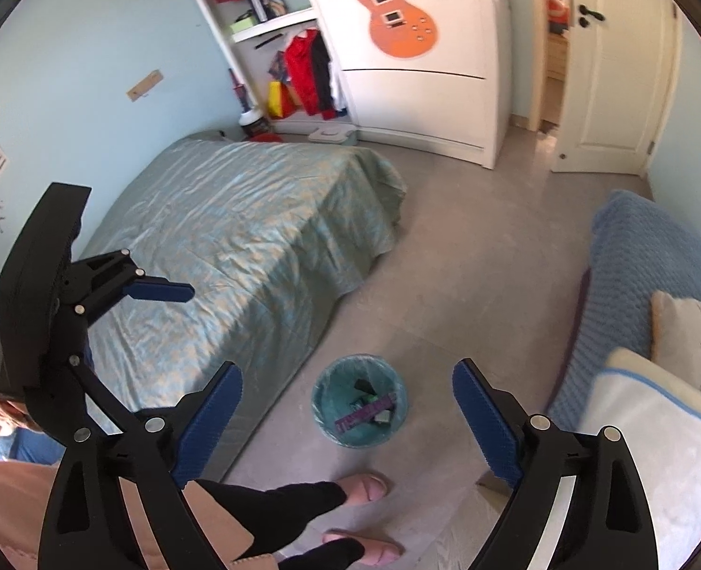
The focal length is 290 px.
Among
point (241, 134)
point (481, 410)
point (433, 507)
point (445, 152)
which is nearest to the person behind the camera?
point (481, 410)

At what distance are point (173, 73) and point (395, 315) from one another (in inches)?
77.63

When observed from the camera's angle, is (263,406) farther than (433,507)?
Yes

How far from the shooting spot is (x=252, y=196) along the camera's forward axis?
862mm

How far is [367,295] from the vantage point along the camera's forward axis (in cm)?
110.3

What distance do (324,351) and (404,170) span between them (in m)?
0.99

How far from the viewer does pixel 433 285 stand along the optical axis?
3.475ft

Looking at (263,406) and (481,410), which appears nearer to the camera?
(481,410)

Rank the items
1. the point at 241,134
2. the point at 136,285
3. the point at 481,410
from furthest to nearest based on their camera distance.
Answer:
1. the point at 241,134
2. the point at 136,285
3. the point at 481,410

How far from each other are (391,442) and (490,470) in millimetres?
344

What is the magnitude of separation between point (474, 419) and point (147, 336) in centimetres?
90.0

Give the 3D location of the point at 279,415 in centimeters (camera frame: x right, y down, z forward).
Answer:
(-25.5, 47.2, 95.0)

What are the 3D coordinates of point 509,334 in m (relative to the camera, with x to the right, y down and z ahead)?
(0.556, 0.172, 0.893)

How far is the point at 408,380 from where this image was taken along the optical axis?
913 millimetres

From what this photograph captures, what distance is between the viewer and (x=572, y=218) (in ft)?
3.39

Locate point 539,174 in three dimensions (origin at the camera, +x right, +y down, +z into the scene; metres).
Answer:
(0.993, -0.585, 1.206)

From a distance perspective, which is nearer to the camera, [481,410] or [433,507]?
[481,410]

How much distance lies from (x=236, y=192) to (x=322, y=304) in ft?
1.60

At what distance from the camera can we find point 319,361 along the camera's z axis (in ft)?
3.34

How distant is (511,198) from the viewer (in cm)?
117.4

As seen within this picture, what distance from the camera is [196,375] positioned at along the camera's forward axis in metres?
0.62

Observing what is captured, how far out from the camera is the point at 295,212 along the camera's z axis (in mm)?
781

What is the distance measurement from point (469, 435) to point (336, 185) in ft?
2.89
